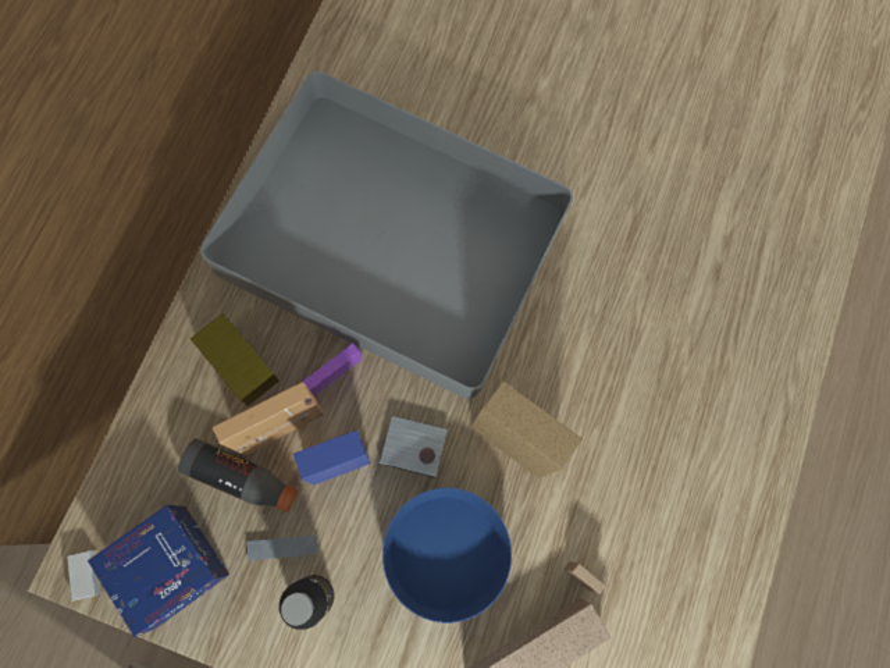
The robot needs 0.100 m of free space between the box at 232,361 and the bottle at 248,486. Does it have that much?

no

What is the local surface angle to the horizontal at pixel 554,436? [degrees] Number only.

0

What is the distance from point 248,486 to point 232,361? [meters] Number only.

0.150

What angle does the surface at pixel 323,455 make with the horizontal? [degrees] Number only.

0

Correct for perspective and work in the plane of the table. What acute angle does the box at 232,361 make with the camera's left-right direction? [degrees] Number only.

49

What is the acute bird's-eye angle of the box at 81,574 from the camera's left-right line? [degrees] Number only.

77

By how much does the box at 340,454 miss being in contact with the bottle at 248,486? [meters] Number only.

0.017

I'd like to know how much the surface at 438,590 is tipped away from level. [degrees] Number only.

0

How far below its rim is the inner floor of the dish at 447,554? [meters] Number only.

0.055

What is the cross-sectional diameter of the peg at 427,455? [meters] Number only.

0.019

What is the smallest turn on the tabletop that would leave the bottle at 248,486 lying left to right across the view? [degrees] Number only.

23

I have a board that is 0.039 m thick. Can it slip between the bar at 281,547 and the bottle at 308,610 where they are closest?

no

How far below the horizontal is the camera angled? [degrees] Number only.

75

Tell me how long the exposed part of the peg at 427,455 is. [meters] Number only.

0.009

